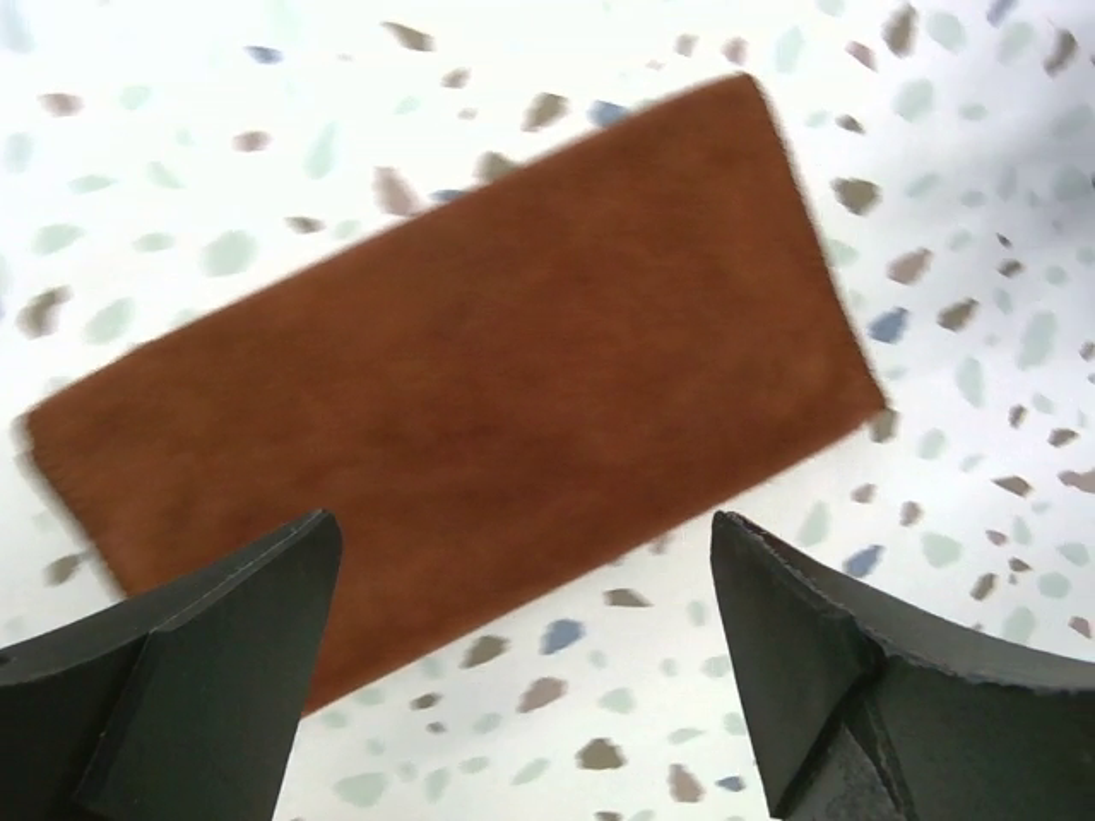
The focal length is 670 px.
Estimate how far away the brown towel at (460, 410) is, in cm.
24.8
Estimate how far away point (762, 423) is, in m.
0.264
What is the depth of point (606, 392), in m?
0.256
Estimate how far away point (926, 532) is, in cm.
29.3
